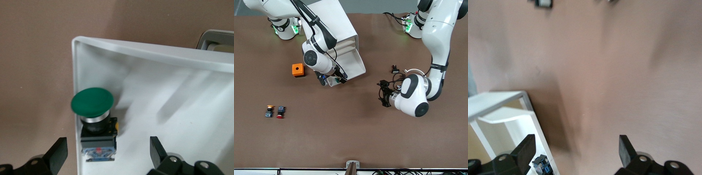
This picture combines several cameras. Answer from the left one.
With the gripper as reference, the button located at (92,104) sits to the left.
